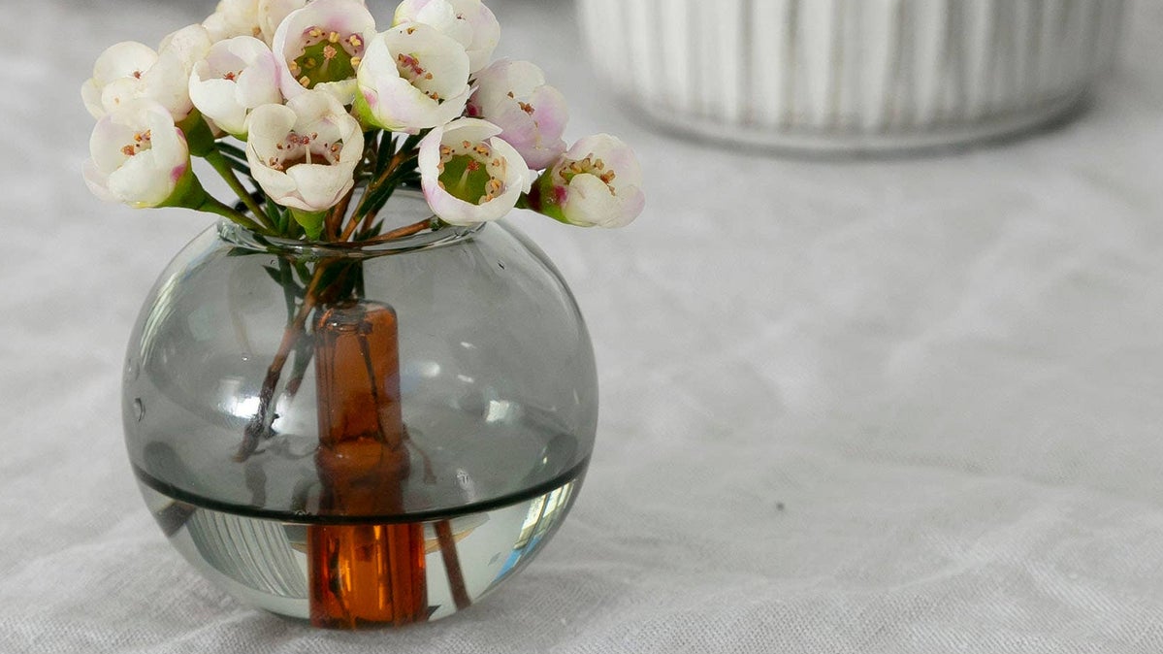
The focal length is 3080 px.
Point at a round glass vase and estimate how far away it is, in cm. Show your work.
Pixel: (362, 418)
Edge pixels: (126, 426), (594, 406)
Apparent size = sqrt((594 - 126)^2 + (426 - 406)^2) = 468 px
True size ≈ 5.4 cm
Depth = focal length * true size / apparent size = 3080 * 5.4 / 468 = 35.5 cm
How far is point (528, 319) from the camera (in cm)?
36.3
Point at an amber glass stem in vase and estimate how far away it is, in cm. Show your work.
Pixel: (363, 476)
Edge pixels: (355, 303), (369, 626)
Apparent size = sqrt((369 - 355)^2 + (626 - 303)^2) = 323 px
True size ≈ 3.7 cm
Depth = focal length * true size / apparent size = 3080 * 3.7 / 323 = 35.3 cm
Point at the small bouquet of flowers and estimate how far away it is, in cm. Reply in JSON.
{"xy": [324, 249], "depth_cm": 35.3}
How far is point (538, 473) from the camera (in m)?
0.36
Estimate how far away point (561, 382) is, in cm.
36.4
